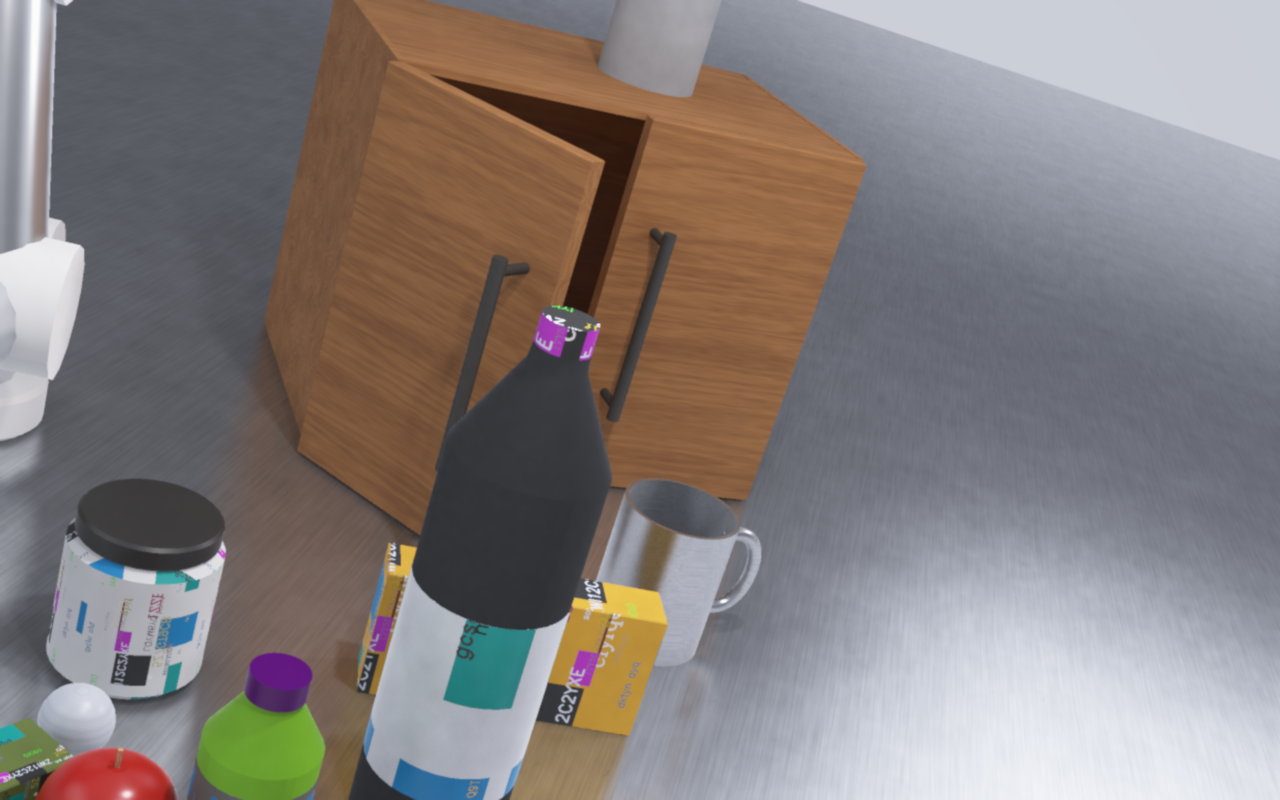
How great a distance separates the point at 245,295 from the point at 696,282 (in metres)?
0.479

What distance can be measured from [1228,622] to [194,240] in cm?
108.4

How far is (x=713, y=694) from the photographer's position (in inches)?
43.38

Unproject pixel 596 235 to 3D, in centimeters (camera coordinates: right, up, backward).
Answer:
(-4.3, 16.1, -154.3)

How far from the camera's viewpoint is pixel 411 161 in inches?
44.50

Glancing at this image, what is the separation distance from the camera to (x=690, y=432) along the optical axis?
1358mm

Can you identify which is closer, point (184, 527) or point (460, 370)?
point (184, 527)

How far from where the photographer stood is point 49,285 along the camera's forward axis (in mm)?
940

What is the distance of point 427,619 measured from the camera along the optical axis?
810mm

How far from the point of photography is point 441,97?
3.625ft

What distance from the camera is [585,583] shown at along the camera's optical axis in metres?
1.009

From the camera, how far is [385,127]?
1.141m

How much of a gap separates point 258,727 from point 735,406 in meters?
0.691

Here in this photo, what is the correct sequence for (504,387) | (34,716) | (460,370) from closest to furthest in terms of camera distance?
(504,387) → (34,716) → (460,370)

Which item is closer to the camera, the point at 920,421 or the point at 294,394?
the point at 294,394

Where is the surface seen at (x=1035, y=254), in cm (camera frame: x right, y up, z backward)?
(67.9, 25.0, -270.0)

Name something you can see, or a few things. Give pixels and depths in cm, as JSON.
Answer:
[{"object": "ball", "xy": [78, 717], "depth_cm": 83.2}, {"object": "jar", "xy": [136, 588], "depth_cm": 87.4}]

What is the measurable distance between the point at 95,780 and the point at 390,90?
1.846 feet
